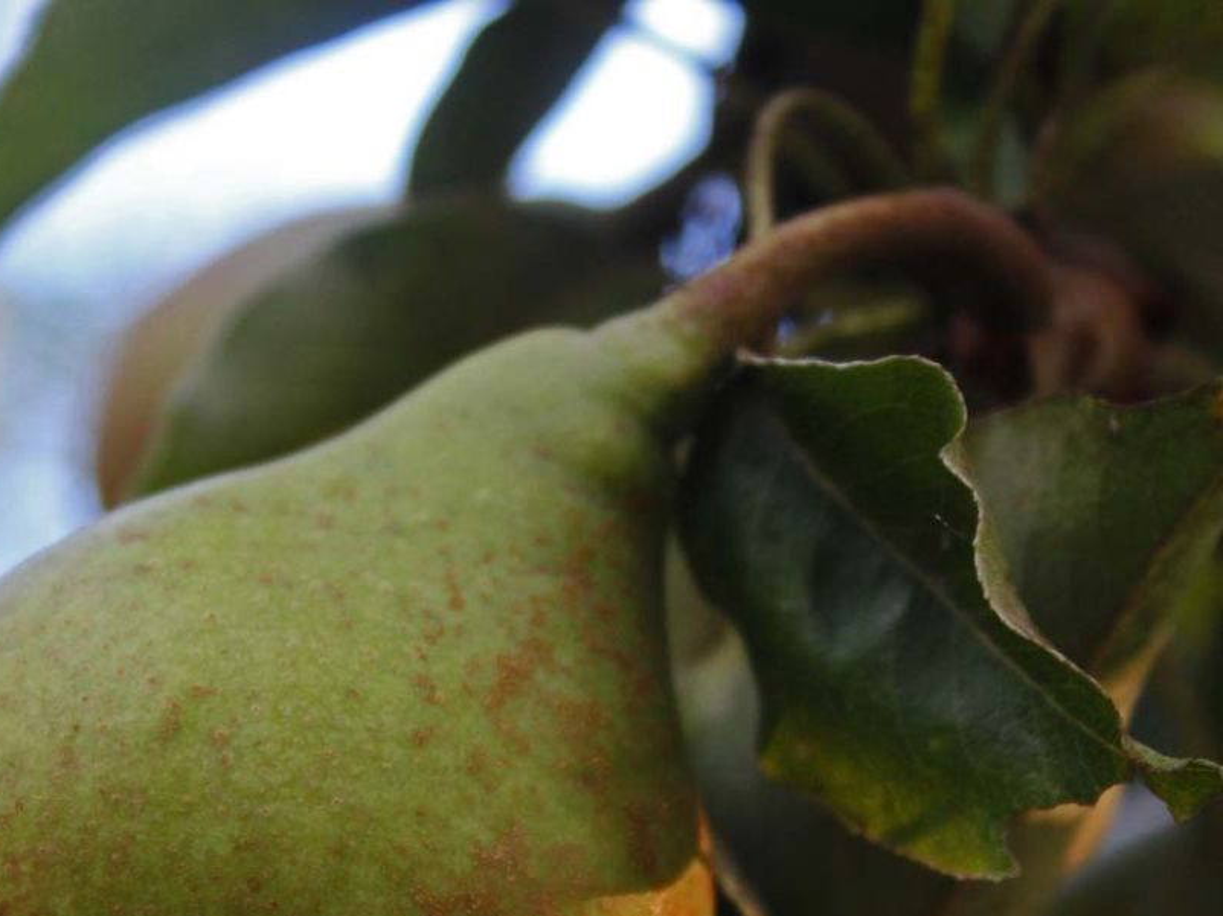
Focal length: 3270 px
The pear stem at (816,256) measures 0.5cm across.
